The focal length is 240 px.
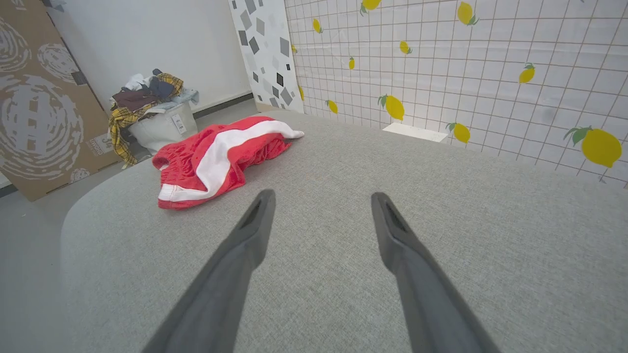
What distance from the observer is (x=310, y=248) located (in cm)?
22.8

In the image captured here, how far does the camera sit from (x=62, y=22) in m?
1.130

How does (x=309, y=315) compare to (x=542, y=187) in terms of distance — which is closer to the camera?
(x=309, y=315)

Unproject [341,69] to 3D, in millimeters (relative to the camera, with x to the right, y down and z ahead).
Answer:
(113, -417, 960)

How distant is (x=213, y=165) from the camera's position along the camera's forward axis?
0.291 meters

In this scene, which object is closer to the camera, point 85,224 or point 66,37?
point 85,224

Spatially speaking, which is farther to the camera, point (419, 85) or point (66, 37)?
point (66, 37)

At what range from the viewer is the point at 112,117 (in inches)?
44.10

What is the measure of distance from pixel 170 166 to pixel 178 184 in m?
0.044

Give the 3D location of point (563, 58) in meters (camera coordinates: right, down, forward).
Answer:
(0.542, -0.252, 0.495)

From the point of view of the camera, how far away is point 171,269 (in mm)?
245

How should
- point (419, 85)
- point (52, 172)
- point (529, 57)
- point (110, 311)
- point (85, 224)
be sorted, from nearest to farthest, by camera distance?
point (110, 311) → point (85, 224) → point (529, 57) → point (419, 85) → point (52, 172)

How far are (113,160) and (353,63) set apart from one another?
1348 mm

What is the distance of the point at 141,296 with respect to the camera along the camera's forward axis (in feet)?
0.750

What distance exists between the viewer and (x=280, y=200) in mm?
295

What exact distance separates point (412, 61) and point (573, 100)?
0.405 meters

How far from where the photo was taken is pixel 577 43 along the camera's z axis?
1.536ft

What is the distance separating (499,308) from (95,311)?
0.351 m

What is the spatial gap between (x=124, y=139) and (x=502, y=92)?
5.254 feet

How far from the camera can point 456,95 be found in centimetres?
69.8

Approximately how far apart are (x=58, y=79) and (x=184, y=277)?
1.408 meters

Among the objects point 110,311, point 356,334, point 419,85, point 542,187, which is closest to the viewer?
point 356,334

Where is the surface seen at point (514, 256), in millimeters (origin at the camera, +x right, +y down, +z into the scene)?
(161, 66, 189)
